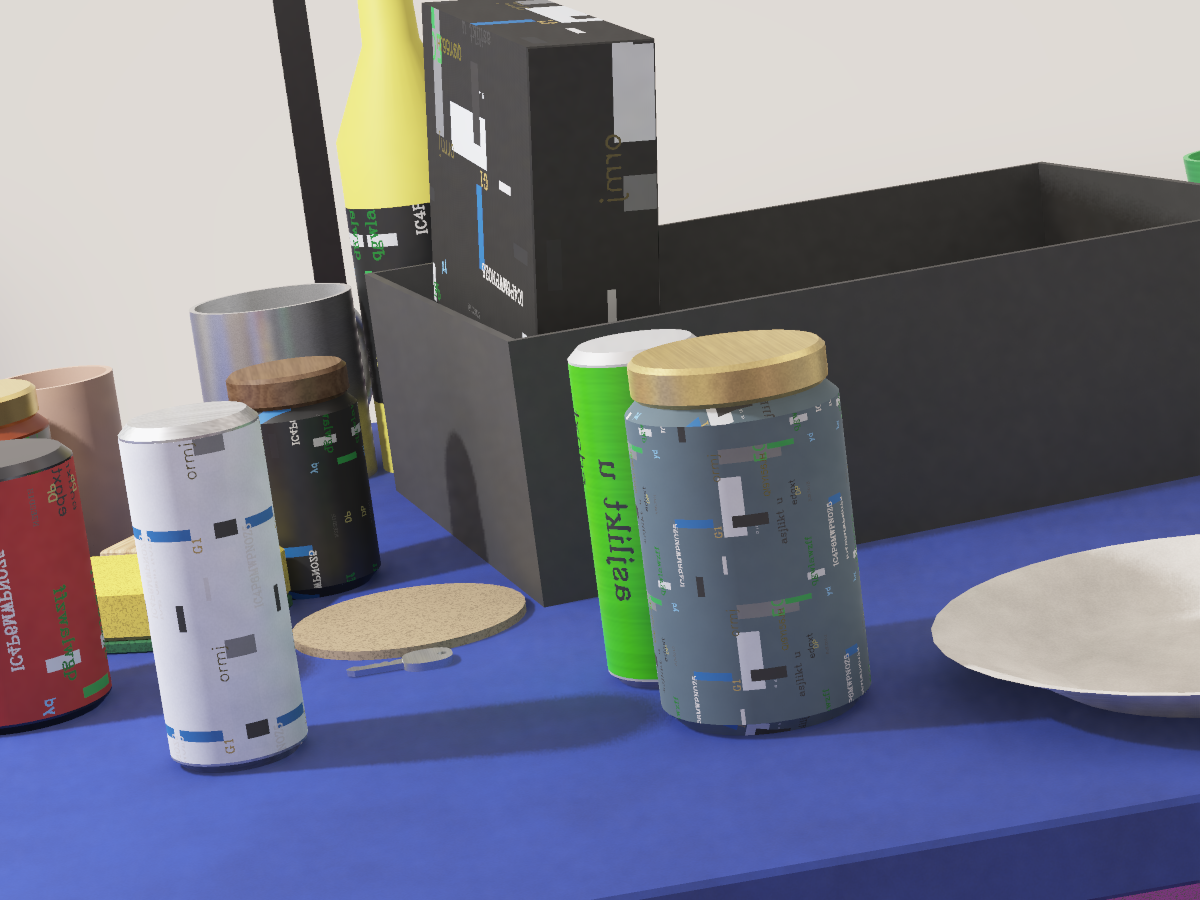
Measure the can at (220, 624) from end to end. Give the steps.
Physical span ≈ 13.9 cm
Edges: (184, 405), (245, 769)
Span in pixels = sqrt((245 - 184)^2 + (769 - 405)^2) = 369 px
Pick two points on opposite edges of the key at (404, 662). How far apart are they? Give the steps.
Physical span ≈ 4.4 cm
Edges: (347, 672), (452, 655)
Span in pixels = sqrt((452 - 347)^2 + (672 - 655)^2) = 106 px
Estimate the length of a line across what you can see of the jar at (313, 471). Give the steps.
Physical span ≈ 11.3 cm
Edges: (280, 360), (349, 590)
Span in pixels = sqrt((349 - 280)^2 + (590 - 360)^2) = 240 px
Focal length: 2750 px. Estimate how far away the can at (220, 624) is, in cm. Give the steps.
Depth = focal length * physical span / span in pixels = 2750 * 13.9 / 369 = 103.6 cm
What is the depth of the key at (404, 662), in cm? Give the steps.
Depth = focal length * physical span / span in pixels = 2750 * 4.4 / 106 = 114.2 cm
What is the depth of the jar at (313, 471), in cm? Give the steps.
Depth = focal length * physical span / span in pixels = 2750 * 11.3 / 240 = 129.5 cm
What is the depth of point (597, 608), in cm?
120.2
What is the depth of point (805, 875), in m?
0.87
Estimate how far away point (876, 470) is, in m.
1.25
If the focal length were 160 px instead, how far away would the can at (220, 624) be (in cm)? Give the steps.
Depth = focal length * physical span / span in pixels = 160 * 13.9 / 369 = 6.0 cm
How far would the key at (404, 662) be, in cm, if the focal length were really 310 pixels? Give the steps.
Depth = focal length * physical span / span in pixels = 310 * 4.4 / 106 = 12.9 cm
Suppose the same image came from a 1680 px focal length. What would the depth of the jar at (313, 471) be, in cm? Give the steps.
Depth = focal length * physical span / span in pixels = 1680 * 11.3 / 240 = 79.1 cm
